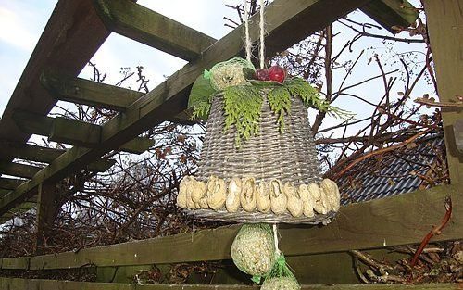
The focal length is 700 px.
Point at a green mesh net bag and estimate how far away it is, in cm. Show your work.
Pixel: (254, 249)
Opposite edges: (254, 224), (254, 275)
Size in pixels = 275 - 224 = 51 px
Actual size ≈ 6.5 cm
Distance from the camera = focal length · actual size / size in pixels = 700 · 6.5 / 51 = 89.2 cm
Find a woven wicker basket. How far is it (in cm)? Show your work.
Pixel: (260, 158)
Opposite edges: (199, 162), (316, 155)
Size in pixels = √((316 - 199)² + (162 - 155)²) = 117 px
Actual size ≈ 14.8 cm
Distance from the camera = focal length · actual size / size in pixels = 700 · 14.8 / 117 = 88.5 cm
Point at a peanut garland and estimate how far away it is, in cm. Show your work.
Pixel: (258, 196)
Opposite edges: (179, 193), (340, 200)
Size in pixels = √((340 - 179)² + (200 - 193)²) = 161 px
Actual size ≈ 19.6 cm
Distance from the camera = focal length · actual size / size in pixels = 700 · 19.6 / 161 = 85.2 cm
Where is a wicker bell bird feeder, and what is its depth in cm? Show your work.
Pixel: (259, 157)
Opposite edges: (233, 58), (276, 221)
Size in pixels = √((276 - 233)² + (221 - 58)²) = 169 px
Actual size ≈ 21.2 cm
Distance from the camera = focal length · actual size / size in pixels = 700 · 21.2 / 169 = 87.8 cm
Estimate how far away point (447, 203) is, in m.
0.875
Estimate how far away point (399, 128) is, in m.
1.169
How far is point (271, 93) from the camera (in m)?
0.884
